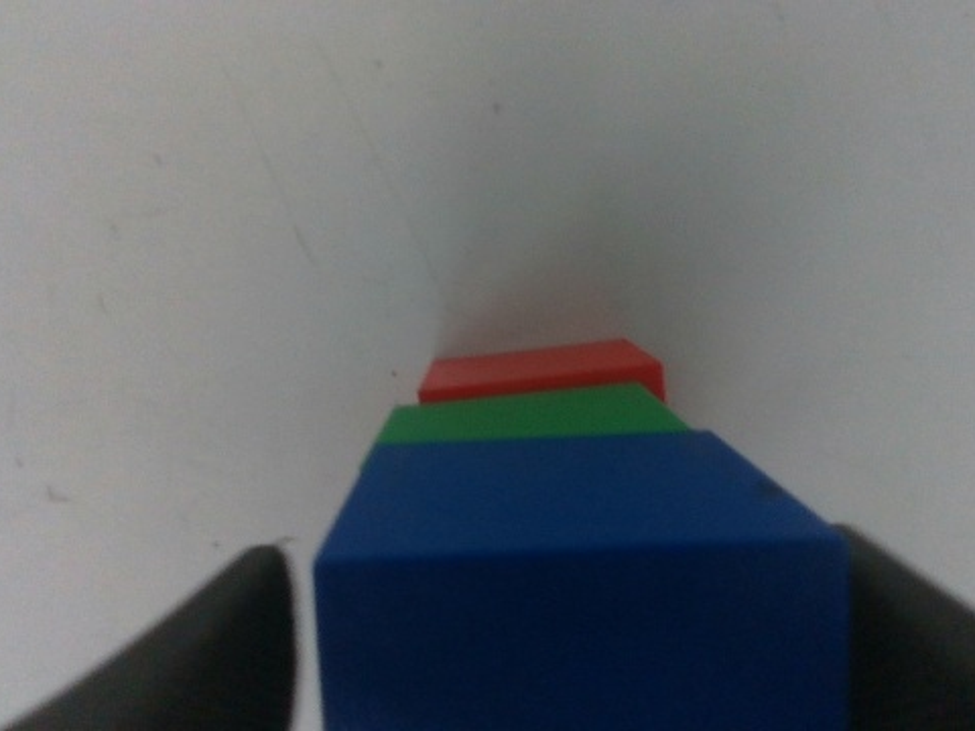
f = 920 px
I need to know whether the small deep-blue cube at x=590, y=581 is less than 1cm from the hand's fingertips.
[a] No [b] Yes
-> a
